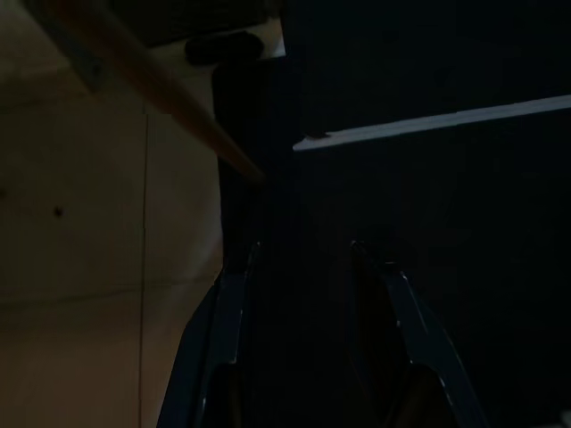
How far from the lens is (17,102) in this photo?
0.81 m

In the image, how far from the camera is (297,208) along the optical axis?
1.889ft

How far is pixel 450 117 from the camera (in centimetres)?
59.4

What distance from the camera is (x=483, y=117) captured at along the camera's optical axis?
0.59m

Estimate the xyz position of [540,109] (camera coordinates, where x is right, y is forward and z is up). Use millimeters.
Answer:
(404, 590, 165)

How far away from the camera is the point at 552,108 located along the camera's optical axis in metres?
0.59

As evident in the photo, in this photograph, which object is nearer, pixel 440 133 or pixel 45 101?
pixel 440 133

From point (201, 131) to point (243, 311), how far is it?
308mm

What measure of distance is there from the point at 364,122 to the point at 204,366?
0.58m

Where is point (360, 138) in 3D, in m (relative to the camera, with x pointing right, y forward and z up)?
(0.116, 0.601, 0.120)

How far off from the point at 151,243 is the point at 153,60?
0.45m

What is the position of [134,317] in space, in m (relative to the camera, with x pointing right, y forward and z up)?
(-0.262, 0.608, -0.179)

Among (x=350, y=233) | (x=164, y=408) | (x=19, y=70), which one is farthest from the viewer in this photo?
(x=19, y=70)

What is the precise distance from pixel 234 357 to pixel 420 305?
39mm

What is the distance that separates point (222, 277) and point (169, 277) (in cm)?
58.1

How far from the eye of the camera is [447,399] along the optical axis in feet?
0.20

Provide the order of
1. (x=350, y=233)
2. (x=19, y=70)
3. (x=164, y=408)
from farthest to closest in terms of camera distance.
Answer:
(x=19, y=70), (x=350, y=233), (x=164, y=408)

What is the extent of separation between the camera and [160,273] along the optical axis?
0.63 m

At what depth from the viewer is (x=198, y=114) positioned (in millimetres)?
333

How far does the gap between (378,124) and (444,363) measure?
57.4cm

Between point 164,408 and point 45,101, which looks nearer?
point 164,408

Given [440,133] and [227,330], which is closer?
[227,330]

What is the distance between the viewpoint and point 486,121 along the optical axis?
589 millimetres
